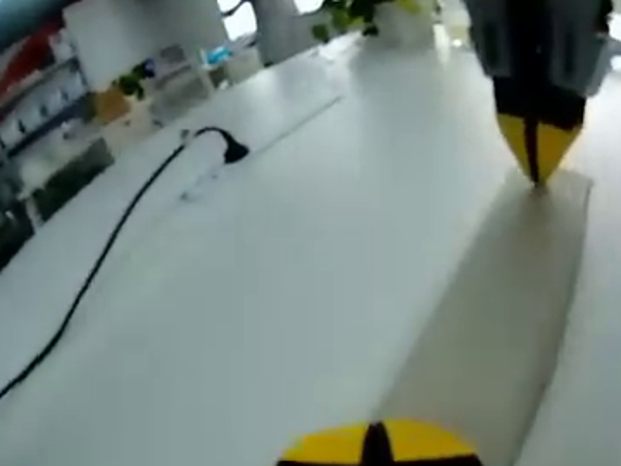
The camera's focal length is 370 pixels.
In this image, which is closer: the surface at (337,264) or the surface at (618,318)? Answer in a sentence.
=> The closer one is the surface at (618,318).
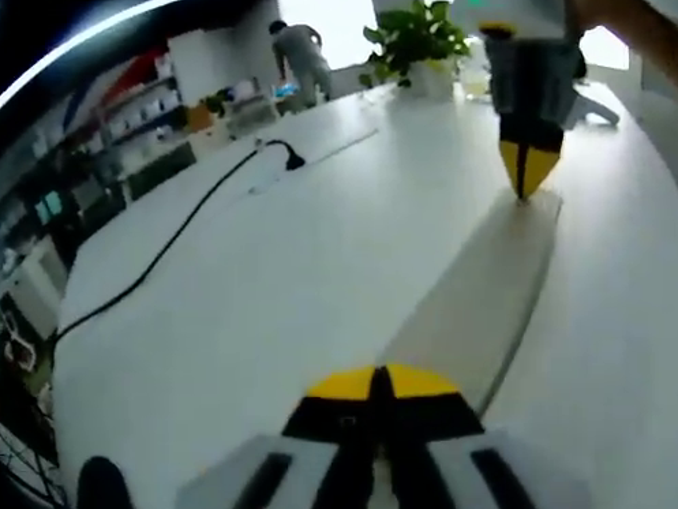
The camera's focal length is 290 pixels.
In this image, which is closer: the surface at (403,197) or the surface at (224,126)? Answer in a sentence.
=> The closer one is the surface at (403,197).
